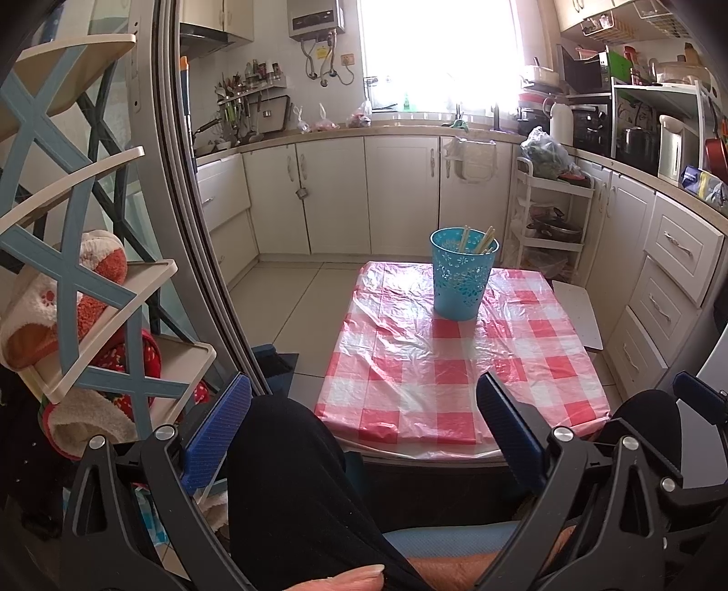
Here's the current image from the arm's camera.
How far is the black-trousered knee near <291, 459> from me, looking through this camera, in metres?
Somewhere near 0.234 metres.

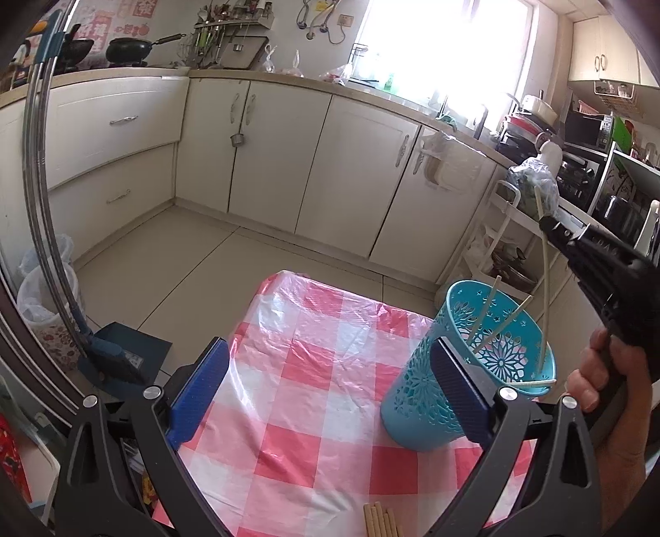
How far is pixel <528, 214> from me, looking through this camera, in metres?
Somewhere near 0.685 metres.

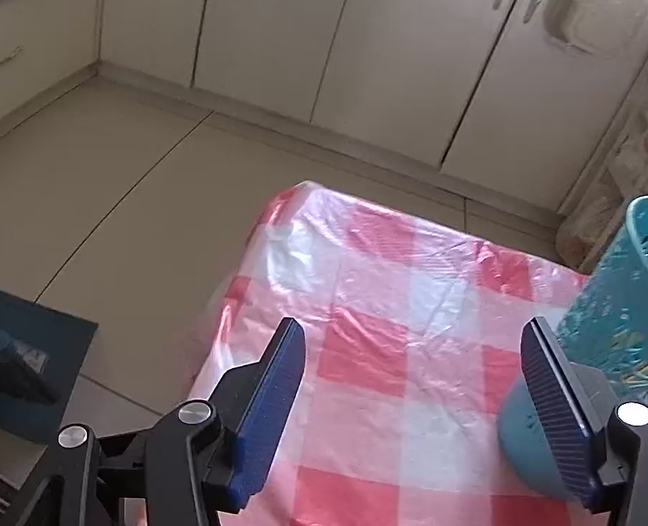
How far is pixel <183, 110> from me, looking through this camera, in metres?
Somewhere near 1.204 metres.

